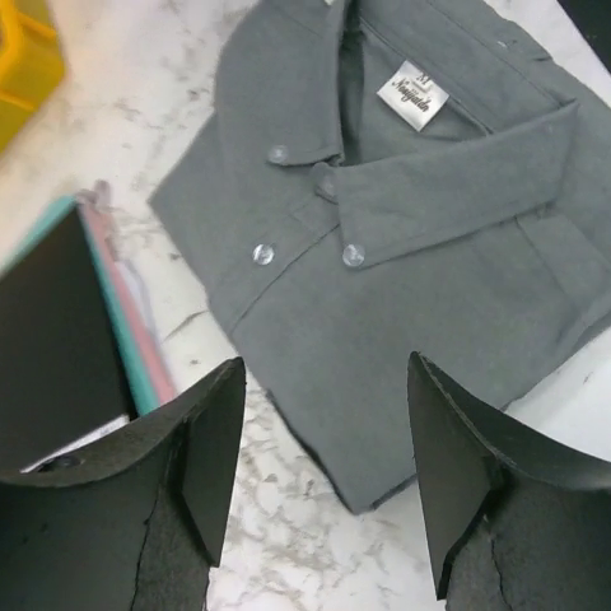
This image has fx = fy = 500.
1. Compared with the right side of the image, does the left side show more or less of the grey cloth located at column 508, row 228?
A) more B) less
B) less
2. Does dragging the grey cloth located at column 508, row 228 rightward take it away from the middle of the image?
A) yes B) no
A) yes
